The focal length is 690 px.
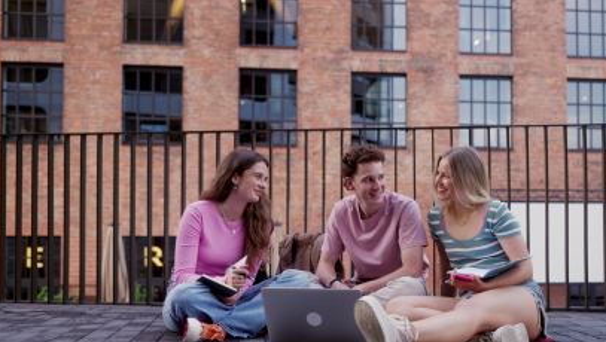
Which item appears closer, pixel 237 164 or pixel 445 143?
pixel 237 164

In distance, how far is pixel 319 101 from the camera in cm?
1564

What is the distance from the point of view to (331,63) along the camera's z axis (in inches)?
621

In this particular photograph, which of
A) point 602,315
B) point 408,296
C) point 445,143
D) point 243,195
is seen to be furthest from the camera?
point 445,143

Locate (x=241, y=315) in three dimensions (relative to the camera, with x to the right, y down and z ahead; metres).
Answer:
(-0.34, 0.81, 3.81)

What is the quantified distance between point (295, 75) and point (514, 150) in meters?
5.31

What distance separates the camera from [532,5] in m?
16.2

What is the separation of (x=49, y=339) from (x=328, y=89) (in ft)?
40.5

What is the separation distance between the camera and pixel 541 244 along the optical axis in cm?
1492

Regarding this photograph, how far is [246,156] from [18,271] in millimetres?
2683

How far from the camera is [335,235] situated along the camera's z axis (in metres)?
4.07

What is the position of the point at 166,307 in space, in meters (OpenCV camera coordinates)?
(-0.77, 0.77, 3.88)

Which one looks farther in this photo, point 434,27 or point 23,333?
point 434,27

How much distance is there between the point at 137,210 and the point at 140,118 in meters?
2.17

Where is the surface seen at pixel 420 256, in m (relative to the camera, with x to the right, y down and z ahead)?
(0.65, 0.47, 3.75)

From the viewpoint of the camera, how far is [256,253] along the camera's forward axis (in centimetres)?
410

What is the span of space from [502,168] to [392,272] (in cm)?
1224

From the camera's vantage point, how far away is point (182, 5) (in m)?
15.9

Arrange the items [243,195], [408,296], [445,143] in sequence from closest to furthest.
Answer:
[408,296]
[243,195]
[445,143]

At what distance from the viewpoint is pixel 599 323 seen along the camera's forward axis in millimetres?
4479

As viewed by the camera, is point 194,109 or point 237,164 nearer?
point 237,164

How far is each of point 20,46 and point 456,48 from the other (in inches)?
385

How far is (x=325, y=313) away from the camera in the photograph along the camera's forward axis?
10.8 ft
